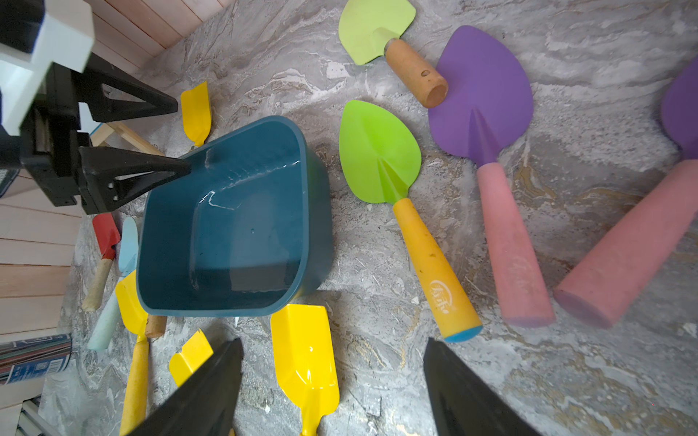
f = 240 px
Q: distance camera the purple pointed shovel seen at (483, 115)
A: I'd say 197 millimeters.
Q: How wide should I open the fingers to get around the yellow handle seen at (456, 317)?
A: Best guess: 23 millimeters.
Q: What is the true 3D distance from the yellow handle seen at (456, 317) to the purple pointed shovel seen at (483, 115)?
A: Best guess: 148 millimeters.
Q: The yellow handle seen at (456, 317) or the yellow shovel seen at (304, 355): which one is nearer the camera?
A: The closer one is the yellow handle.
